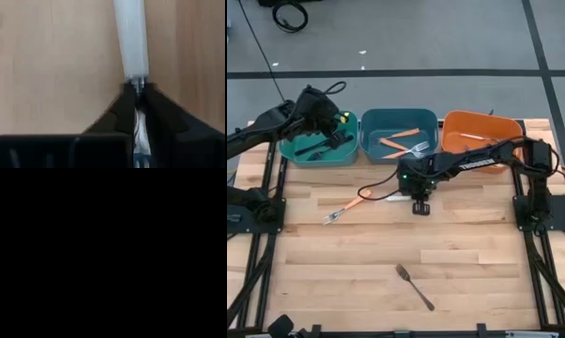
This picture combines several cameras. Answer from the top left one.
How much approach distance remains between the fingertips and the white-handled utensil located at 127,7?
1.3 centimeters
